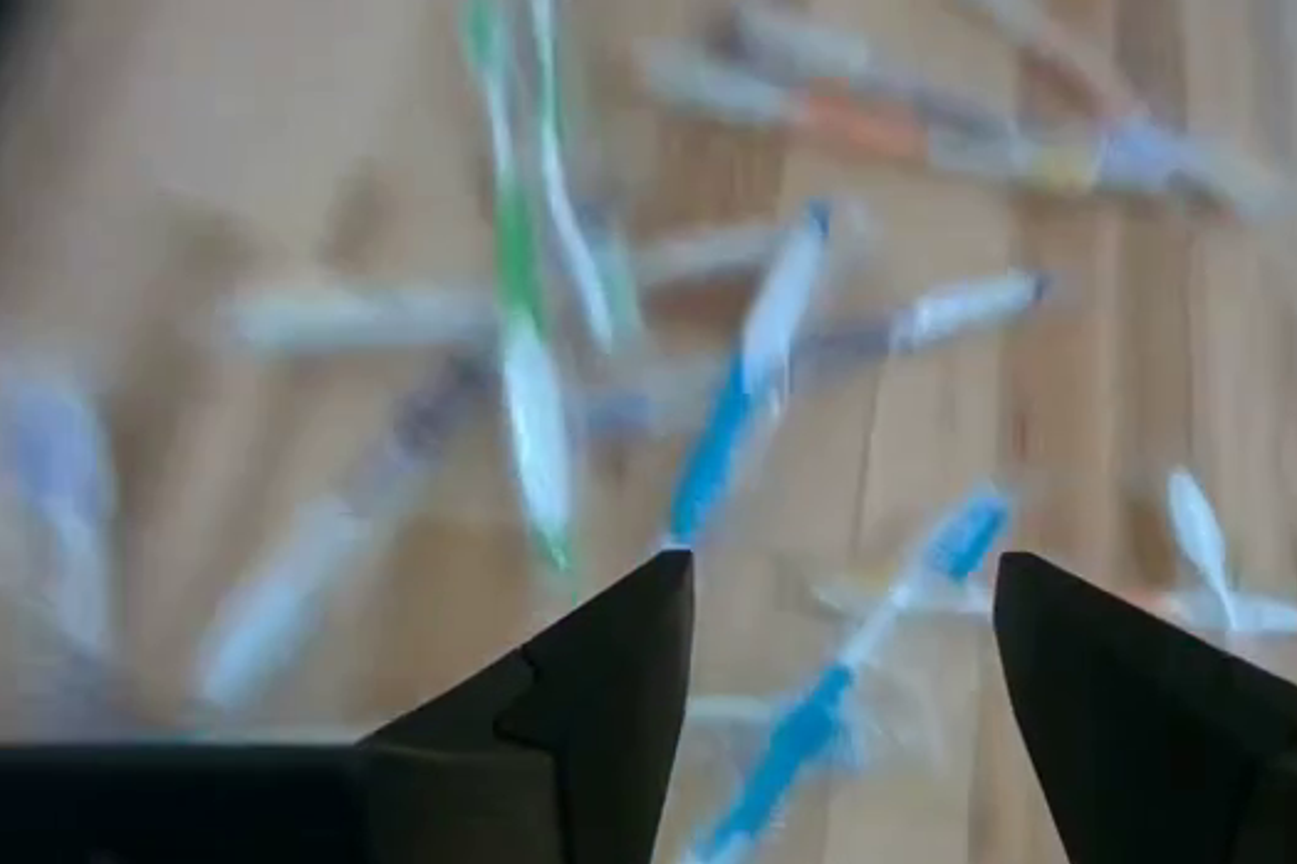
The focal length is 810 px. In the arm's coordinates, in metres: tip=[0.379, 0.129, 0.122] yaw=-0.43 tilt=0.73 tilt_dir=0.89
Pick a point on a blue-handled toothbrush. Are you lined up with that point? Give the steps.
Blue-handled toothbrush: pixel (830, 704)
Spot straight below the gripper: (709, 660)
Offset right in the image: about 0.036 m
Offset up in the image: about -0.012 m
Image right, in the arm's axes = (cos(yaw), sin(yaw)) = (cos(-0.43), sin(-0.43)) = (0.909, -0.417)
Image up, in the arm's axes = (-sin(yaw), cos(yaw)) = (0.417, 0.909)
Move = offset right * image right + offset up * image up = 0.036 * (0.909, -0.417) + (-0.012) * (0.417, 0.909) = (0.028, -0.026) m
Goal = tip + move = (0.379, 0.129) + (0.028, -0.026) = (0.407, 0.103) m
Distance to move = sqrt(0.028^2 + (-0.026)^2) = 0.038 m
Lined up (within 0.02 m)? 0.038 >= 0.02, so no
